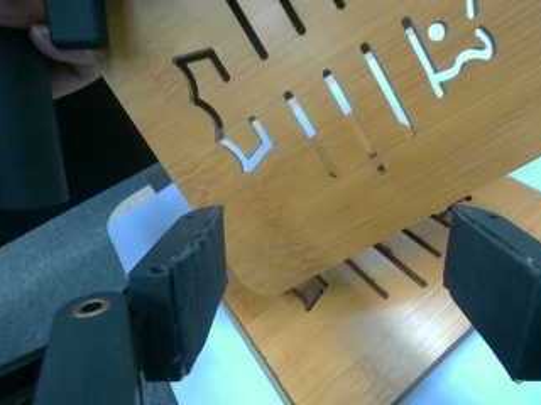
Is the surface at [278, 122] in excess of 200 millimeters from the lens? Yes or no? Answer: no
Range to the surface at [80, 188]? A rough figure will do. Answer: about 121 centimeters
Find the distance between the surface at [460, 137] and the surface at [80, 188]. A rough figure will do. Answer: about 128 centimeters
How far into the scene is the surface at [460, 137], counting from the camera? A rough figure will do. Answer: about 12 centimeters
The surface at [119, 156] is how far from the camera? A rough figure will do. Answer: about 121 centimeters
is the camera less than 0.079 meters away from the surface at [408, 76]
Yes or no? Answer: no
